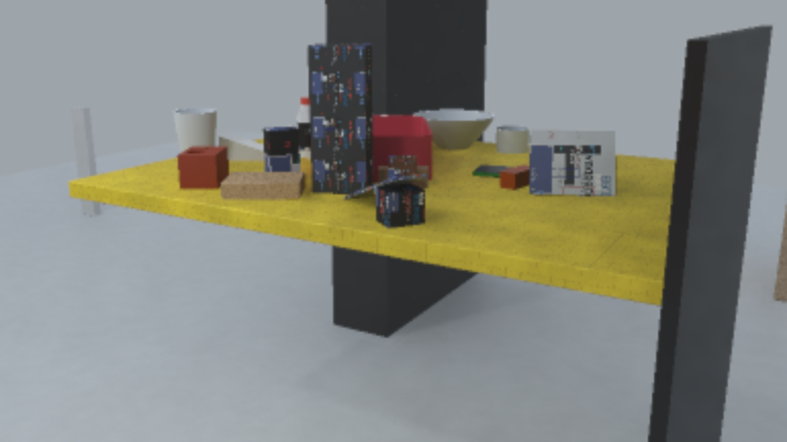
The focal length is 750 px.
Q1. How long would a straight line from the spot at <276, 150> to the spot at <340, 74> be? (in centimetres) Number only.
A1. 20

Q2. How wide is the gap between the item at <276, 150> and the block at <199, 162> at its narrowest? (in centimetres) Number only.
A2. 7

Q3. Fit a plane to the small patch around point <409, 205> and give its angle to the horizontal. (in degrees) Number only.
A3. 90

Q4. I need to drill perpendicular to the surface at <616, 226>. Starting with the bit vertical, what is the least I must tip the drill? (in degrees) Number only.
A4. 0

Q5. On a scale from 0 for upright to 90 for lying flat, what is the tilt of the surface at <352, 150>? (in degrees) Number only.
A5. 0

